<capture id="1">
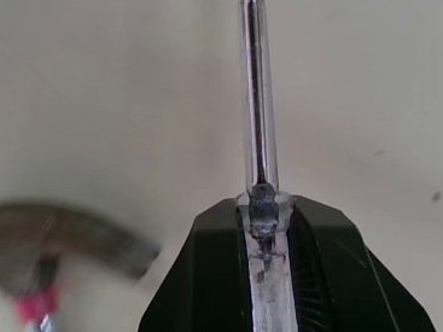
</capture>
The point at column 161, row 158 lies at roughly 12.8 cm from the camera.
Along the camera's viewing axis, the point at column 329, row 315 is 6.5 cm out.
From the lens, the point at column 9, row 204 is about 13.3 cm away.
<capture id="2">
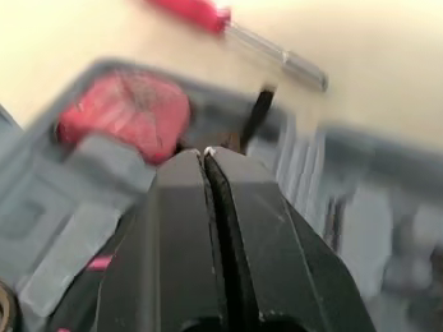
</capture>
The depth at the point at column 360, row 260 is 21.1 cm.
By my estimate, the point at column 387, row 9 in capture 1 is 11.0 cm from the camera.
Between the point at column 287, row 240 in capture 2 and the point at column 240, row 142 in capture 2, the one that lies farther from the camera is the point at column 240, row 142 in capture 2.
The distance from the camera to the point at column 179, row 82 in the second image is 27.2 cm.
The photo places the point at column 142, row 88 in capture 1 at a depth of 12.6 cm.
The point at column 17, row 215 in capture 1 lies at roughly 12.9 cm from the camera.
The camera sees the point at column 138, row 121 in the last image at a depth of 24.6 cm.
